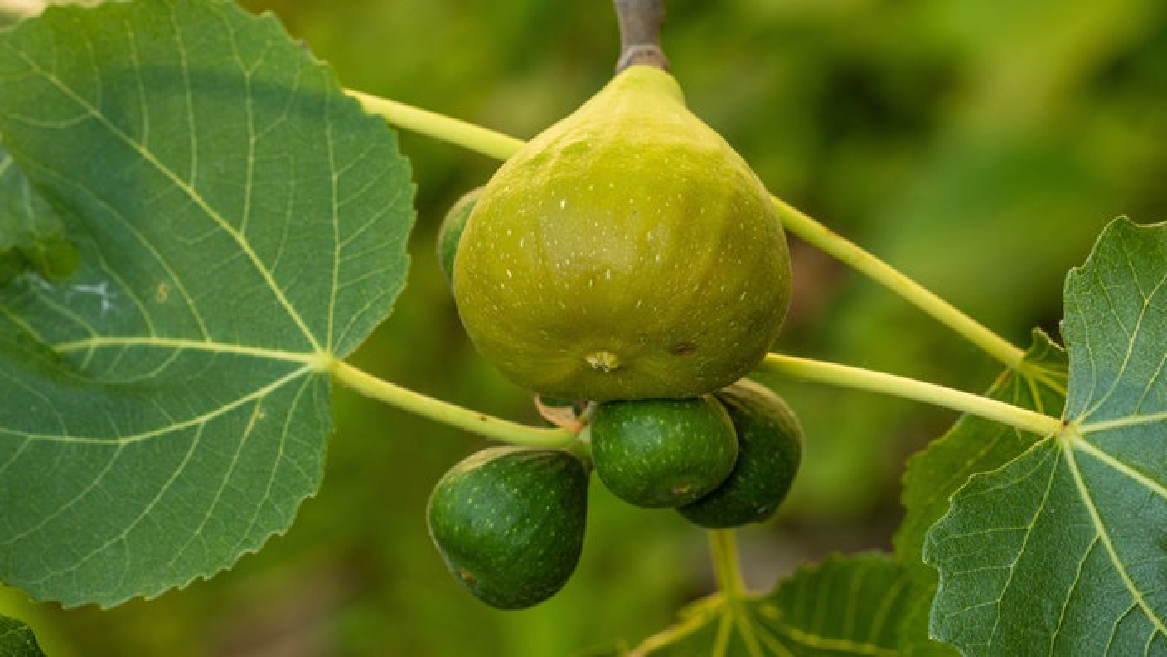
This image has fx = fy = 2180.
Checking: how far is the large green fig located at [624, 254] from my camera right now? Measure in mm. A rough figure will do.
307

Checking: how far is point [1121, 301] from my camera right now? Measure in mm. A rough figure will do.
334

Checking: how far is point [222, 87] from my camera right now? Measure in mm. A rough figure will do.
360

